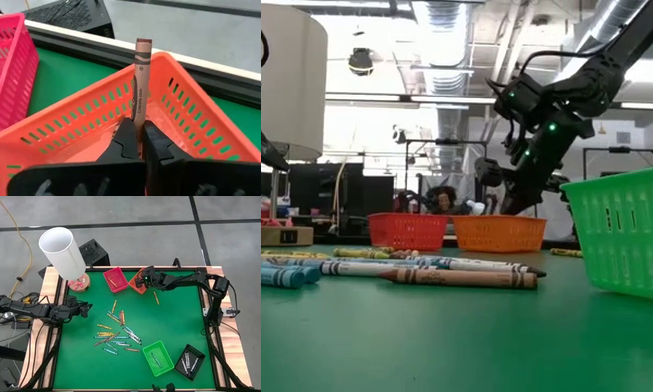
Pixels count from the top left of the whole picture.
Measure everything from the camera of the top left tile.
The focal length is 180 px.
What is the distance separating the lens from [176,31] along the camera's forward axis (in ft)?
4.347

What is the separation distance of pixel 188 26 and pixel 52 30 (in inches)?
51.93

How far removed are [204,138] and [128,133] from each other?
7.5 cm

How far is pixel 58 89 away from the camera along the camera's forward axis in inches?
7.84

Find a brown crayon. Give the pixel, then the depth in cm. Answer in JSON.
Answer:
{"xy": [139, 82], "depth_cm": 9.5}

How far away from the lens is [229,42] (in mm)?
1227

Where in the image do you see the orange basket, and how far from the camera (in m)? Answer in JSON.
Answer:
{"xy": [206, 135], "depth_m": 0.129}

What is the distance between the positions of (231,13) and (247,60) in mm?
442

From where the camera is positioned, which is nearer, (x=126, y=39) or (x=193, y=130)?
(x=193, y=130)

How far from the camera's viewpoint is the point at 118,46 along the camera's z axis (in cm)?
20.1

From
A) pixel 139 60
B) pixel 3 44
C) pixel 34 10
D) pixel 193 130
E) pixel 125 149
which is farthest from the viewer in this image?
pixel 34 10

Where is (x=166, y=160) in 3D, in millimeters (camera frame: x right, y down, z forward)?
(13, 22, 64)

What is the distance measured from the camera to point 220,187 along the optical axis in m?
0.037

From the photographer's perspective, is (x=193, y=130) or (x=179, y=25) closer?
(x=193, y=130)

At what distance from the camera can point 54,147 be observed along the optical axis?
0.154 m

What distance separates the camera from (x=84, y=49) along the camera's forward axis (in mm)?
204

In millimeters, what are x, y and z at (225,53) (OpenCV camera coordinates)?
(622, -295, 1192)

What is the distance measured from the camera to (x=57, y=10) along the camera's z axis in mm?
696

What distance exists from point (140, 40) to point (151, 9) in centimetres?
156.1
